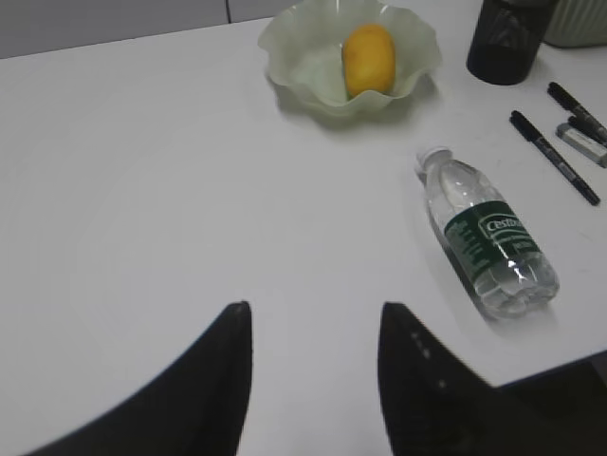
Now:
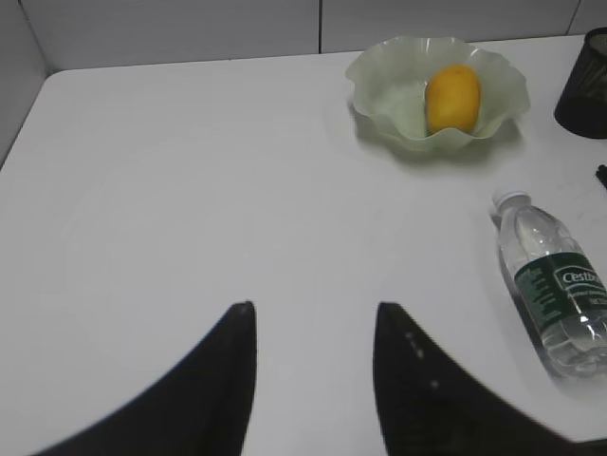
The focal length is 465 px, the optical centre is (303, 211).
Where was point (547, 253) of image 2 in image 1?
[471, 204]
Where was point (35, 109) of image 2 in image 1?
out of view
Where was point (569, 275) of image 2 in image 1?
[492, 223]
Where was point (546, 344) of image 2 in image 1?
[479, 291]
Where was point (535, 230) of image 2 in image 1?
[458, 183]
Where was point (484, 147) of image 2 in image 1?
[404, 106]
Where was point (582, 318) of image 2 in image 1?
[510, 263]
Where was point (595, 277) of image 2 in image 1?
[516, 222]
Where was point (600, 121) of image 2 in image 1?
[509, 67]
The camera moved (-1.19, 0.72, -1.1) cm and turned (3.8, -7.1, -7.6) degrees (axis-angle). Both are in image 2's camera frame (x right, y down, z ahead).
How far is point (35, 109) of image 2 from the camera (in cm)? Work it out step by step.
In image 1: out of view, so can't triangulate
Depth by eye ≈ 60.2 cm
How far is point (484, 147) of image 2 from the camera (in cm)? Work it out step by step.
In image 1: (404, 106)
Lens distortion: small
With the camera's turn undone = (404, 106) rotated by (-3.8, 7.1, 7.6) degrees = (476, 153)
Disparity in x = 476 - 484 = -8 px, too small to triangulate
Depth by eye ≈ 54.2 cm
